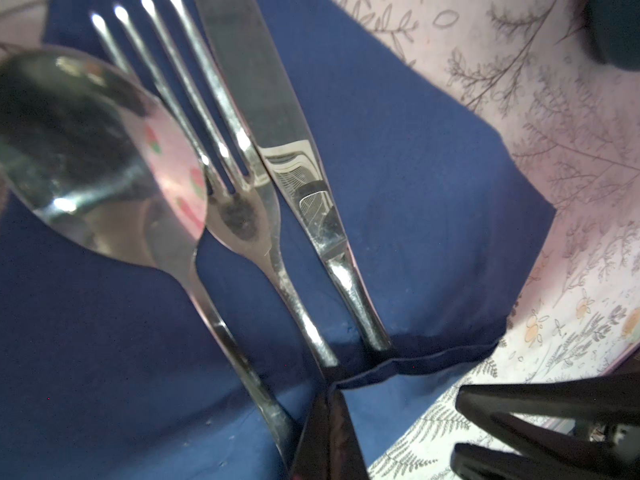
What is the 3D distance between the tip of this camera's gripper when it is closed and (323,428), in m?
0.02

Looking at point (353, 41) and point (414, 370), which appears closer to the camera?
point (353, 41)

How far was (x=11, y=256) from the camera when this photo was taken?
0.213 feet

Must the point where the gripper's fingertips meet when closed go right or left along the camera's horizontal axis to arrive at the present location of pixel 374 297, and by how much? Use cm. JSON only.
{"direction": "right", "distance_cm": 2.0}

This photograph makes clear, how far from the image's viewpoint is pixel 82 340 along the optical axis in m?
0.07

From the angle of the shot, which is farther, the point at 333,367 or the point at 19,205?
the point at 333,367

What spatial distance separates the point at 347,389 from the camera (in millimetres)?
107

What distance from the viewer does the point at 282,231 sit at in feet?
0.28

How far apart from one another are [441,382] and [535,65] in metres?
0.14

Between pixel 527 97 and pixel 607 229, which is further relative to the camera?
pixel 607 229

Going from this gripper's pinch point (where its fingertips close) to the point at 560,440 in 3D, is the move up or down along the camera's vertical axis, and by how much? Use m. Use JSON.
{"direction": "down", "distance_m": 0.025}

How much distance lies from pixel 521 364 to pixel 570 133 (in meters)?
0.14

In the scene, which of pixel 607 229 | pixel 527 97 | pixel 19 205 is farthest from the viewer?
pixel 607 229

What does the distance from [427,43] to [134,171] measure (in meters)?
0.10

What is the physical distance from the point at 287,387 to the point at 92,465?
0.202 ft

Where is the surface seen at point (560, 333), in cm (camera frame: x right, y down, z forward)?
(17.4, 6.3, 18.5)

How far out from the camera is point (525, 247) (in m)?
0.14

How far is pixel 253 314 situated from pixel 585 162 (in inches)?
7.49

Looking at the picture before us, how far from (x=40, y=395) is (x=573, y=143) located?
23.4 cm

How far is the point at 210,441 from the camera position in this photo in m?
0.10

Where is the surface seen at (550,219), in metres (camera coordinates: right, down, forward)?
(0.126, -0.010, 0.142)

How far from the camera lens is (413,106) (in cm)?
9.5

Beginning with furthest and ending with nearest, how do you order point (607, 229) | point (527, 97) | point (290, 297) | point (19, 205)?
point (607, 229)
point (527, 97)
point (290, 297)
point (19, 205)

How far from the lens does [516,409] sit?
100 mm

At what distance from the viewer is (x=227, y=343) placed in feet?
0.29

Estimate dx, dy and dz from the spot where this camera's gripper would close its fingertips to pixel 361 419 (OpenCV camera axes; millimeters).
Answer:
(16, 19, 23)

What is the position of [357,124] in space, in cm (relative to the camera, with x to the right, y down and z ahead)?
(1.2, -3.5, 8.9)
